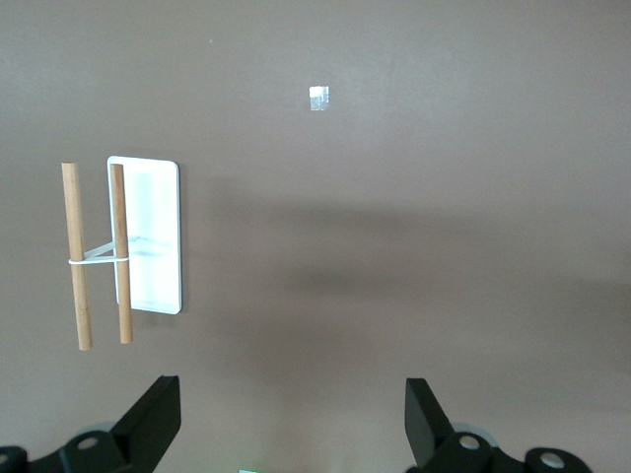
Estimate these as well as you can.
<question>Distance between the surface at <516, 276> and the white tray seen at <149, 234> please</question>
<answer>approximately 54.5 centimeters</answer>
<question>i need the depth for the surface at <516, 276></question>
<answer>approximately 53.7 centimeters</answer>
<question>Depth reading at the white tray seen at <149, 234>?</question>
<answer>approximately 58.5 centimeters</answer>
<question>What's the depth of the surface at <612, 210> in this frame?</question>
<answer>approximately 49.9 centimeters</answer>
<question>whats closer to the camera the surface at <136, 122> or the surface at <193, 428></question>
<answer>the surface at <136, 122></answer>
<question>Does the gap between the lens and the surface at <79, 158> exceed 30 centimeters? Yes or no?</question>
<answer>yes</answer>
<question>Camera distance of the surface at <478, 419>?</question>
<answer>approximately 60.4 centimeters</answer>
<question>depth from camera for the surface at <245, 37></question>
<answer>approximately 50.0 centimeters</answer>
